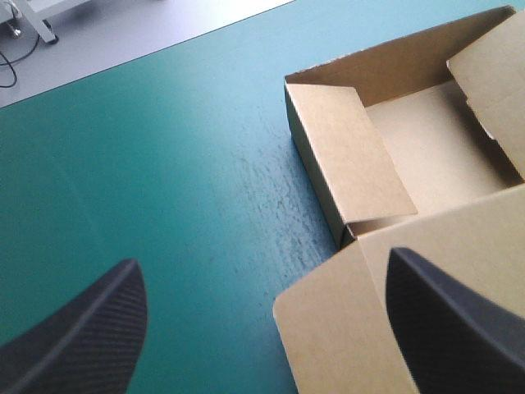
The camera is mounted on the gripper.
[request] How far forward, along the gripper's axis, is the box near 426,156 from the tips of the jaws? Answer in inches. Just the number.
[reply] 15.0
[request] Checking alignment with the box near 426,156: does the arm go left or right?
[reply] right
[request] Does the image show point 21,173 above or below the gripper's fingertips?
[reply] above
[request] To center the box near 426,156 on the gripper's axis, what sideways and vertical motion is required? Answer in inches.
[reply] 8.2 right / 3.3 down
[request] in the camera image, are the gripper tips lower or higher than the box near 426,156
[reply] lower
